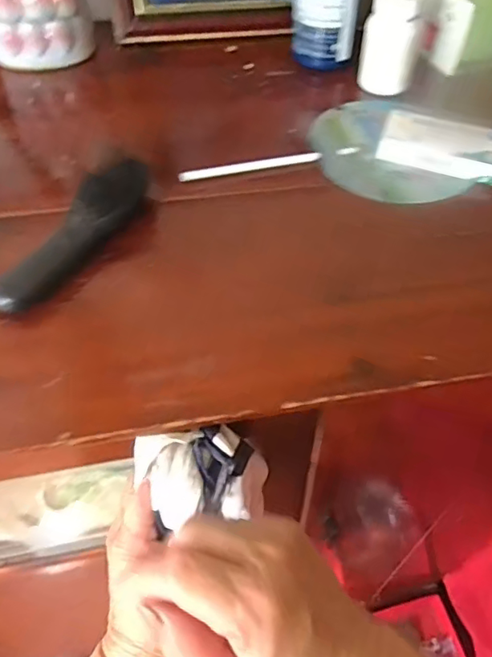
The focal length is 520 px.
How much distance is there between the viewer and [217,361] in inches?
14.45

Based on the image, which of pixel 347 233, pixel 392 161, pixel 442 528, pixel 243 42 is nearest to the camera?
pixel 347 233

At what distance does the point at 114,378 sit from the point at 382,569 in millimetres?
1055

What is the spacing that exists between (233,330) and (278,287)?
5.1 cm

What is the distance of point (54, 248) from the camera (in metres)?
0.40

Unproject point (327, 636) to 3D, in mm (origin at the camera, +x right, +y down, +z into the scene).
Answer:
(39, 144, 254)

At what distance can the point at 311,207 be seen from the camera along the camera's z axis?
44.7 centimetres

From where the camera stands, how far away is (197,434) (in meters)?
0.35

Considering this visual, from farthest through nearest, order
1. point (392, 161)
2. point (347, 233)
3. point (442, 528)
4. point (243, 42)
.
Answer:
1. point (442, 528)
2. point (243, 42)
3. point (392, 161)
4. point (347, 233)

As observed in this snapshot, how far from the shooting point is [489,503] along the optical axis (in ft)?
3.71

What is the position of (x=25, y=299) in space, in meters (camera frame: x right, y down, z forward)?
(-0.162, -0.022, 0.396)

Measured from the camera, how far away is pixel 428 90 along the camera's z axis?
2.003ft

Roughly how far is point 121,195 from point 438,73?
0.43m

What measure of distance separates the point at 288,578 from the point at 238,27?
654 mm

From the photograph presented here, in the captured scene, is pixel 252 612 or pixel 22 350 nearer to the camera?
pixel 252 612

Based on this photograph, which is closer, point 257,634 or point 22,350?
point 257,634

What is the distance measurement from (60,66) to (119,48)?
0.248ft

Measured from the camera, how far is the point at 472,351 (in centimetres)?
35.9

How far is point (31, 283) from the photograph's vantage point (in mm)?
398

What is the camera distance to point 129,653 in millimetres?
343

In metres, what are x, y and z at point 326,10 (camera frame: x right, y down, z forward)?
(0.088, -0.350, 0.550)

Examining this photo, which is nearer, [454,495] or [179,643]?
[179,643]

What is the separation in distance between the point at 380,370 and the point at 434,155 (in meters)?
0.24
